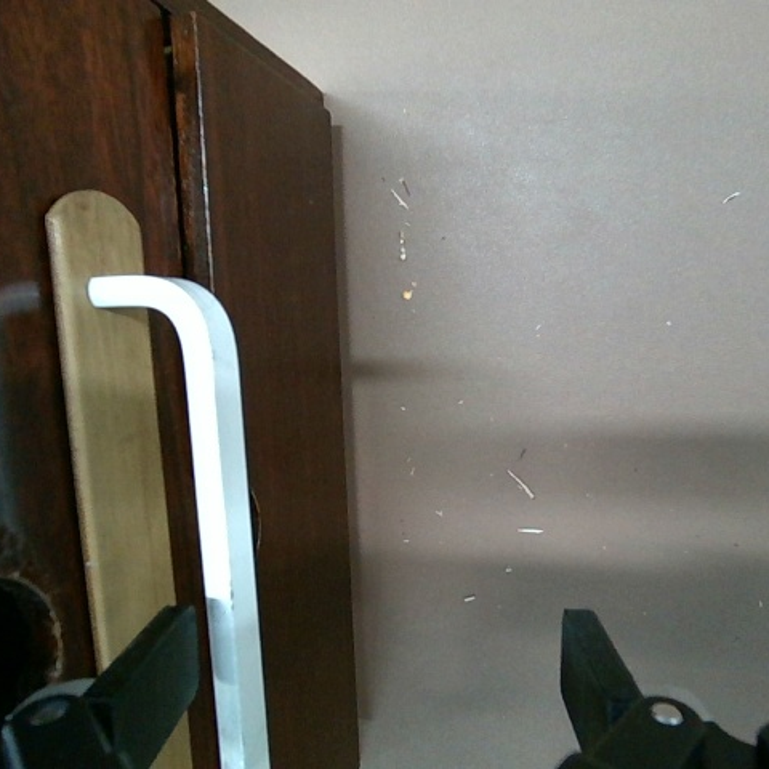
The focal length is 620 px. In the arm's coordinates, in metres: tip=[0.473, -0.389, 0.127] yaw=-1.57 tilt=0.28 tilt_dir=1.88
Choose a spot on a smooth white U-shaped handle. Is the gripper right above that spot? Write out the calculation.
Smooth white U-shaped handle: at (197, 316)
Going straight down, the gripper lands at: (472, 474)
Gap right in the image ≈ -0.036 m
Gap up in the image ≈ 0.083 m
Image right, in the arm's axes = (cos(yaw), sin(yaw)) = (cos(-1.57), sin(-1.57)) = (0.001, -1.000)
Image up, in the arm's axes = (-sin(yaw), cos(yaw)) = (1.000, 0.001)
Move = gap right × image right + gap up × image up = -0.036 × (0.001, -1.000) + 0.083 × (1.000, 0.001) = (0.083, 0.036) m
Goal = tip + move = (0.473, -0.389) + (0.083, 0.036) = (0.556, -0.353) m
Length of the move = √(0.083² + 0.036²) = 0.090 m
Lined up (within 0.02 m)? 0.090 ≥ 0.02, so no
